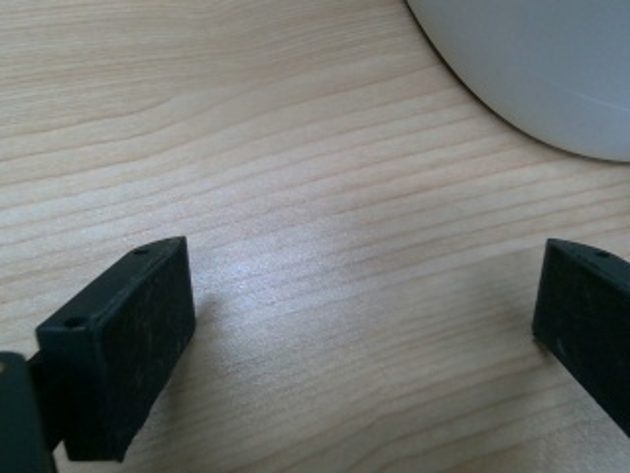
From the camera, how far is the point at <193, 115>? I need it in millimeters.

132 millimeters or so.

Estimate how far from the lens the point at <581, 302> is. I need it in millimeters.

That's 76 millimeters.

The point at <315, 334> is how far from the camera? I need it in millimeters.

I'd estimate 101 millimeters.

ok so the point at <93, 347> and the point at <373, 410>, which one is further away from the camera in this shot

The point at <373, 410> sits farther back.

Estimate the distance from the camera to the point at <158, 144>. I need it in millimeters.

The camera is 127 millimeters from the point at <158, 144>.

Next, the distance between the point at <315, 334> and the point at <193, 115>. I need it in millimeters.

Roughly 78 millimeters in a straight line.

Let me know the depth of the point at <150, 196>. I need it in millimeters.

Around 119 millimeters.

